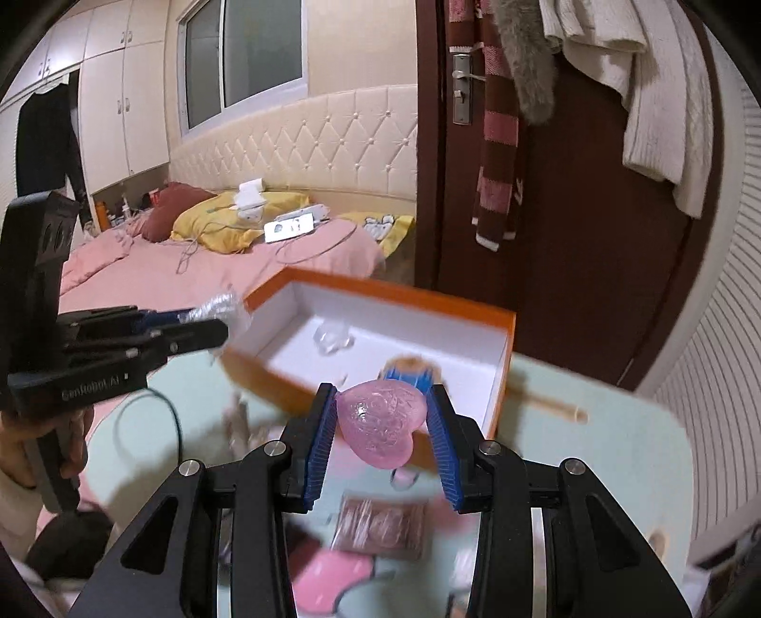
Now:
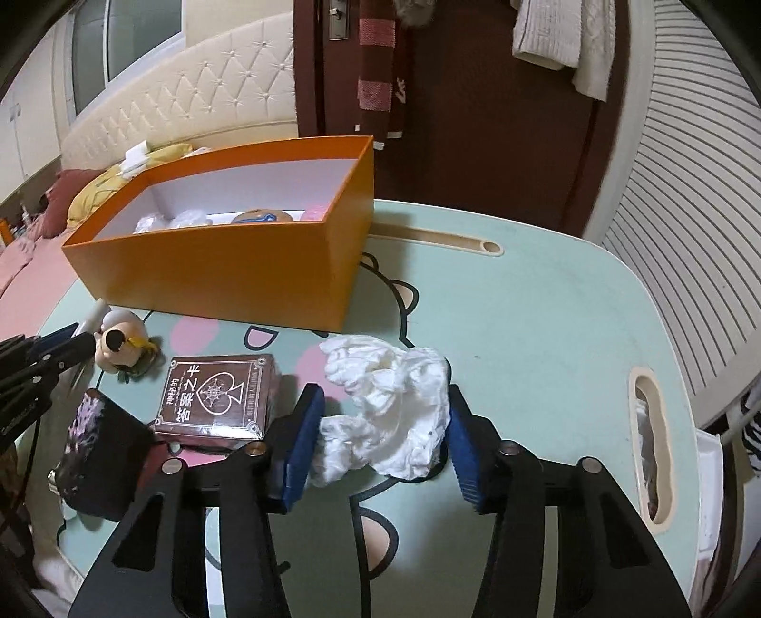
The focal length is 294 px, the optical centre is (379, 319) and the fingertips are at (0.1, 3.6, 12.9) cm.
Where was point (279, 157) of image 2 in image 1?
[439, 309]
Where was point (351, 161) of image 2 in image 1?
[503, 333]
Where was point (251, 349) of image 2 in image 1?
[396, 490]
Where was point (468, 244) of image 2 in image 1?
[565, 411]
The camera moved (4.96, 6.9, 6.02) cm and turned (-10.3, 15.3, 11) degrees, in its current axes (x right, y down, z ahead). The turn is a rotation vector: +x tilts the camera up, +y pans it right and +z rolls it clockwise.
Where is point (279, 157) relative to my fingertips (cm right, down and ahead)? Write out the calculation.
In image 1: (439, 309)
Lens distortion: too large to triangulate
Estimated depth ~ 19.4 cm
Right of the camera ~ -7.8 cm
Down from the camera ~ -12.7 cm
From the fingertips = (right, down, depth) - fingertips = (-7.8, -12.7, 19.4) - (0.1, 3.6, 12.9) = (-7.9, -16.3, 6.5) cm
Between the fingers? no
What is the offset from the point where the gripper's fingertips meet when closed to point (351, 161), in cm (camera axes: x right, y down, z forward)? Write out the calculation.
In image 1: (503, 333)
Lens distortion: too large to triangulate
Estimated depth ~ 19.3 cm
Right of the camera ~ -2.1 cm
Down from the camera ~ -11.7 cm
From the fingertips = (right, down, depth) - fingertips = (-2.1, -11.7, 19.3) - (0.1, 3.6, 12.9) = (-2.2, -15.3, 6.4) cm
Between the fingers? no
